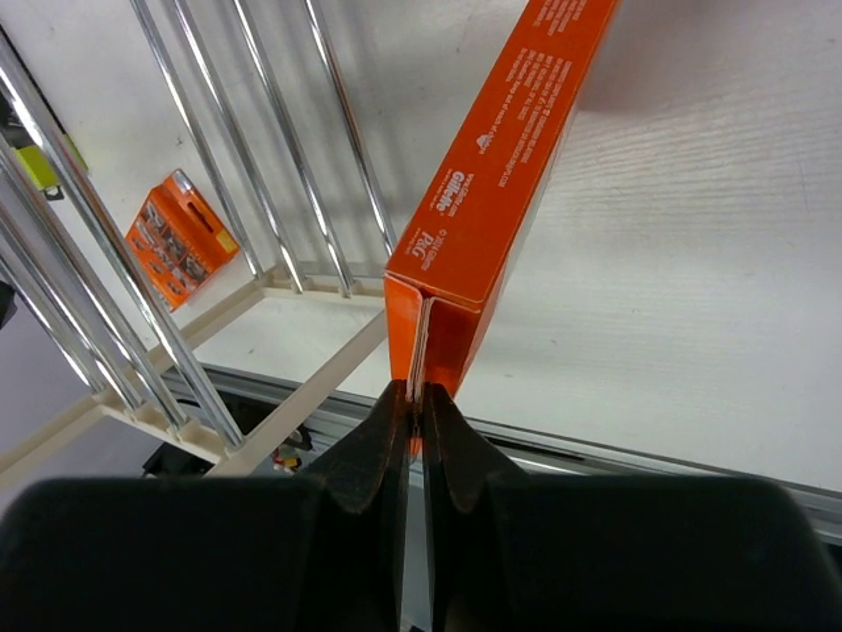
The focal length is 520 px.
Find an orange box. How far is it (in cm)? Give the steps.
Location: (445, 269)
Opposite edges: (440, 168), (534, 206)
Apparent size = sqrt((534 - 440)^2 + (206 - 168)^2) = 101 px
Real size: about 2.4 cm
Distance = focal length * real size / apparent size = 520 * 2.4 / 101 = 12.4 cm
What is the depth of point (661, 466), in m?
0.370
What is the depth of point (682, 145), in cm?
24.7
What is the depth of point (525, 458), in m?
0.444
